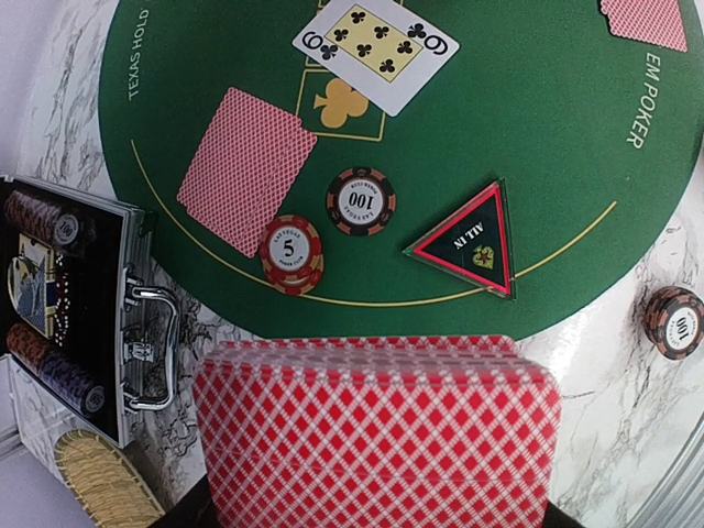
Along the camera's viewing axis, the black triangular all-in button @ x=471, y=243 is 0.199 m out.
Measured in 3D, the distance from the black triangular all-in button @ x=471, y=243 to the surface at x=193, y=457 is 0.283 m.
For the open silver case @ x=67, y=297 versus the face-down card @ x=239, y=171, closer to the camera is the face-down card.
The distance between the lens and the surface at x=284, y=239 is 0.219 m.
